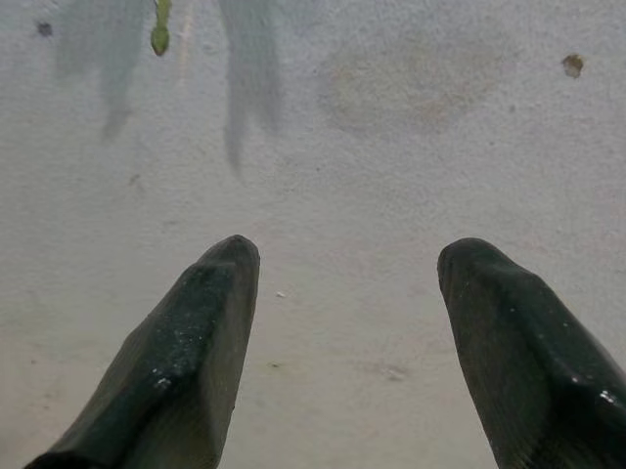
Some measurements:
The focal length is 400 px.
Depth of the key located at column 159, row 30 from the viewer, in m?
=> 0.176 m
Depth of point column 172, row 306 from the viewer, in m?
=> 0.068 m
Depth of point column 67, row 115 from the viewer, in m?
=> 0.205 m
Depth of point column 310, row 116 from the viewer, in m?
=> 0.183 m
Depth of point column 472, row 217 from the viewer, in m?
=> 0.188 m
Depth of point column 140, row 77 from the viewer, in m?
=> 0.187 m
